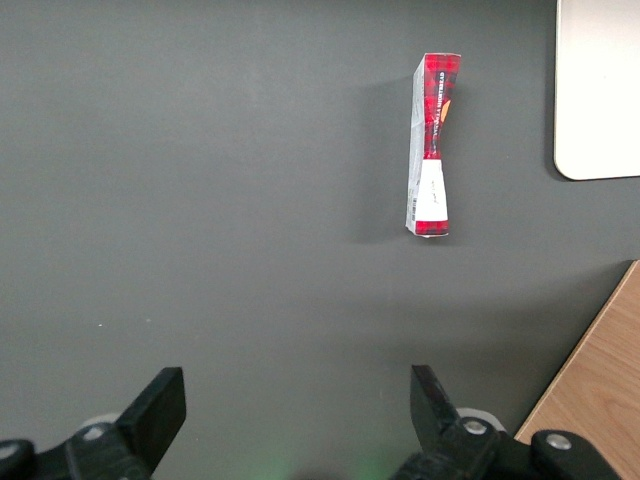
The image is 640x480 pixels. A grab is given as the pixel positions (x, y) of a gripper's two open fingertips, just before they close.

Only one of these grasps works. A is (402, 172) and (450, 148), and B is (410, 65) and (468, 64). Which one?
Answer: A

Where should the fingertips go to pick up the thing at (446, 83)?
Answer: [[403, 153], [455, 151]]

